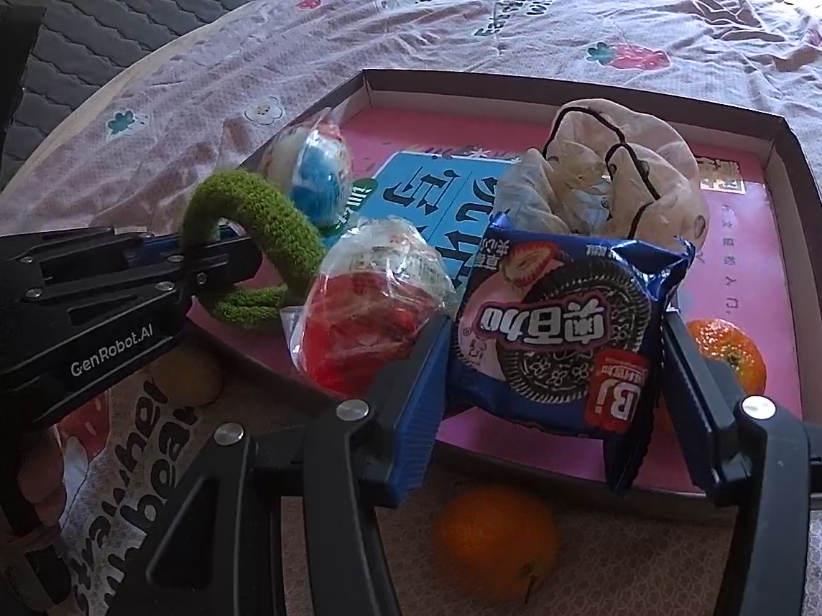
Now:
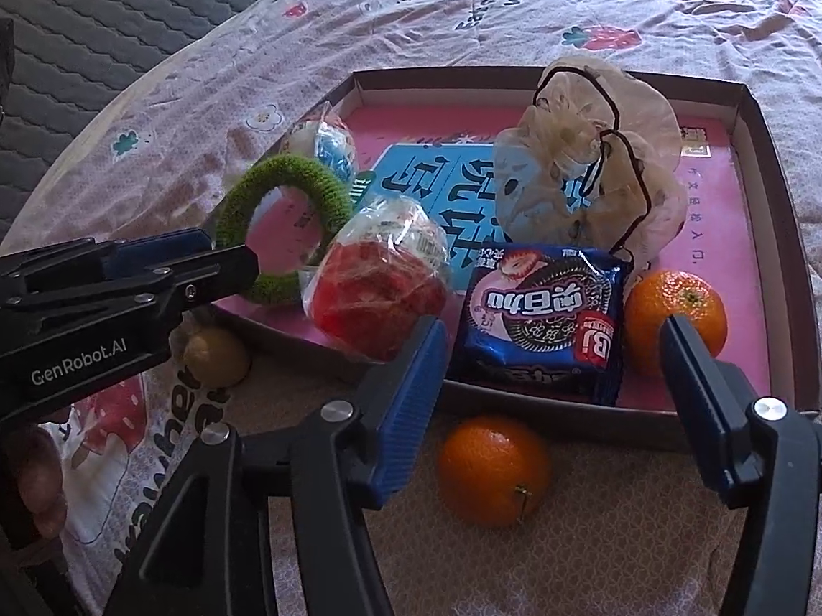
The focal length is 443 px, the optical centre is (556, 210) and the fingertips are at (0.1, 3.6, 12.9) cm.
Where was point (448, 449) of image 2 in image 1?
[440, 517]
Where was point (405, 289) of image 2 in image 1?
[412, 327]
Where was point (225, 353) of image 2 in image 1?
[196, 369]
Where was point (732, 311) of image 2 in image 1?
[767, 368]
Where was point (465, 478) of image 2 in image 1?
[460, 552]
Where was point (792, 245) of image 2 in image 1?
out of view
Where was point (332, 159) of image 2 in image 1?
[317, 174]
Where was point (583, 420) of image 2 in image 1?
[596, 490]
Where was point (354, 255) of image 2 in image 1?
[346, 290]
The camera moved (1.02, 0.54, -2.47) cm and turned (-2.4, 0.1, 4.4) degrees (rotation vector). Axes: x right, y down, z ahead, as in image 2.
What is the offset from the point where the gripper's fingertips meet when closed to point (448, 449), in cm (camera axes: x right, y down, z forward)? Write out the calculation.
Match in image 1: (440, 517)
Lens distortion: too large to triangulate
Depth ~ 12.1 cm
Right of the camera ~ -3.4 cm
Down from the camera ~ 7.5 cm
Offset = (right, down, depth) - fingertips = (-3.4, 7.5, 12.1) - (0.1, 3.6, 12.9) = (-3.5, 3.9, -0.8) cm
Between the fingers? no
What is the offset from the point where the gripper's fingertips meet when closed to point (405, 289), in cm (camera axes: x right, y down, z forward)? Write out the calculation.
Match in image 1: (412, 327)
Lens distortion: too large to triangulate
Depth ~ 14.5 cm
Right of the camera ~ -5.2 cm
Down from the camera ~ 2.7 cm
Offset = (right, down, depth) - fingertips = (-5.2, 2.7, 14.5) - (0.1, 3.6, 12.9) = (-5.3, -0.9, 1.6) cm
Between the fingers? no
